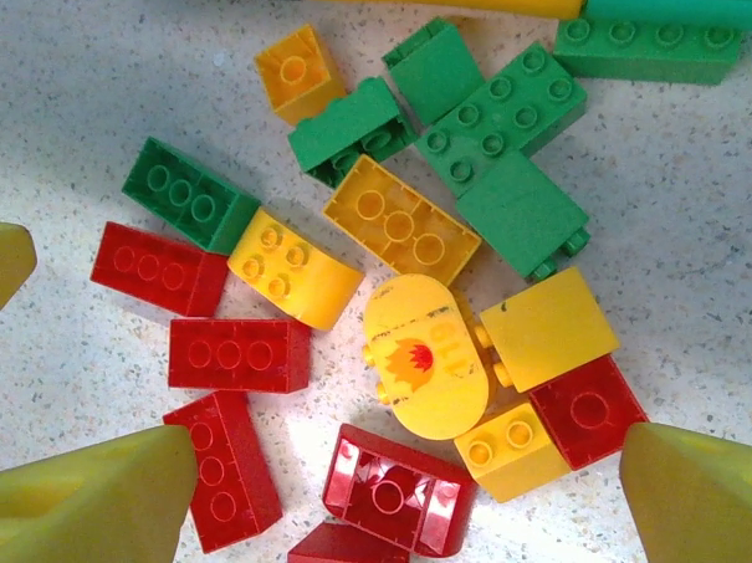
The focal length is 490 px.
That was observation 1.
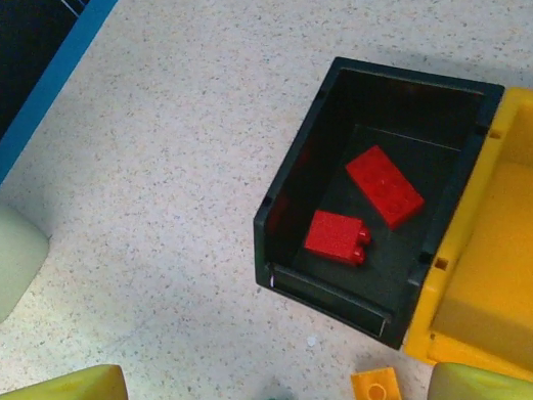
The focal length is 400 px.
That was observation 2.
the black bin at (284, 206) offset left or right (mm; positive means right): 8
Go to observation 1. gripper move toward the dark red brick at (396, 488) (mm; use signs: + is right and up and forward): -3, -89, 65
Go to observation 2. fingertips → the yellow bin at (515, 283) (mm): 259
